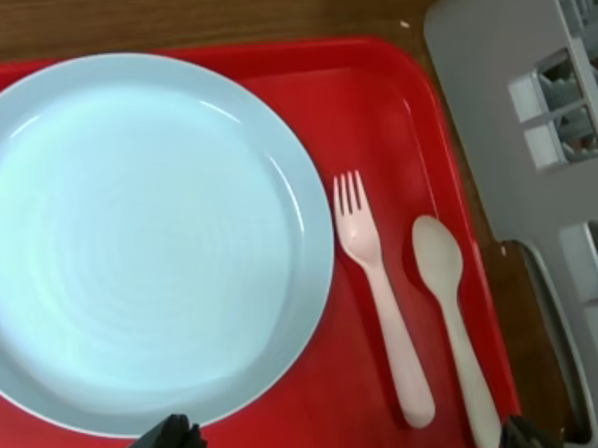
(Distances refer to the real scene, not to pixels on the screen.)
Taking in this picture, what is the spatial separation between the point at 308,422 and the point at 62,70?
218 mm

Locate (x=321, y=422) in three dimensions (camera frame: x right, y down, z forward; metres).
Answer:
(0.013, 0.112, 0.299)

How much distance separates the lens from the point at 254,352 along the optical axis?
0.29 metres

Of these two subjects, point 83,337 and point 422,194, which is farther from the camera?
point 422,194

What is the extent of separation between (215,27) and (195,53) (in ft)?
0.10

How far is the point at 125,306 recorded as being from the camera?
10.81 inches

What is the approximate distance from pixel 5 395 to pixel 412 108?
0.893 ft

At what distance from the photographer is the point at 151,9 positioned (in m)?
0.31

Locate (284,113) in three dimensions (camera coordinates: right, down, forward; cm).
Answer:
(-0.7, -6.4, 32.2)

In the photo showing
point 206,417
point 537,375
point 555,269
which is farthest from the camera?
point 537,375

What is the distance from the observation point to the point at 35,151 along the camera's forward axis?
27.1 centimetres

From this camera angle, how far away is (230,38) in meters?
0.32

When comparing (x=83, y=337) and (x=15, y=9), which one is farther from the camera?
(x=15, y=9)

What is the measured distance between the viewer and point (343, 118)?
33.4cm

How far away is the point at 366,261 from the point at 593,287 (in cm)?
13.9

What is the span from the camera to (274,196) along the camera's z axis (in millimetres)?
304

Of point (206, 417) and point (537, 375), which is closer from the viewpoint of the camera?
point (206, 417)

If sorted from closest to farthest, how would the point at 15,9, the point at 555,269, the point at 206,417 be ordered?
the point at 206,417, the point at 15,9, the point at 555,269

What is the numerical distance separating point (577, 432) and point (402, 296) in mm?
166

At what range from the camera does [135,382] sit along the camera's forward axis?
0.883 ft

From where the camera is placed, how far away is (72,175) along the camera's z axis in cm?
27.6

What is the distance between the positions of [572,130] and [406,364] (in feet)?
0.54

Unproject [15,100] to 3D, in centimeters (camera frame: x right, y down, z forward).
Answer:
(-12.8, -5.6, 26.0)
